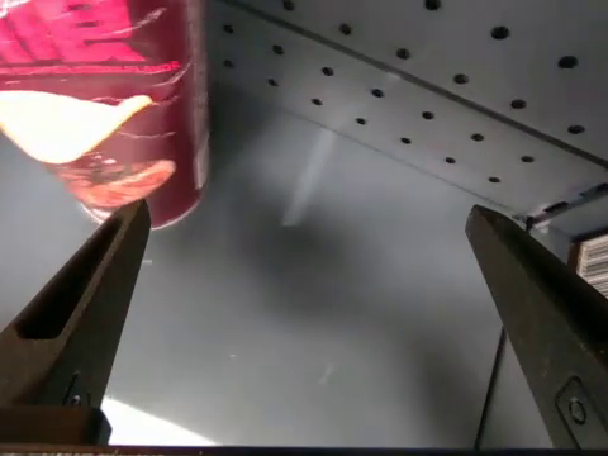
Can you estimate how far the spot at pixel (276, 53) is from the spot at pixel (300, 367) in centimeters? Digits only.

14.9

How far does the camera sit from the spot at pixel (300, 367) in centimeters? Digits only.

19.9

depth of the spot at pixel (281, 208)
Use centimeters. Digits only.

21.8

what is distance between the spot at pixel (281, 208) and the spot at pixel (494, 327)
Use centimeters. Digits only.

12.6

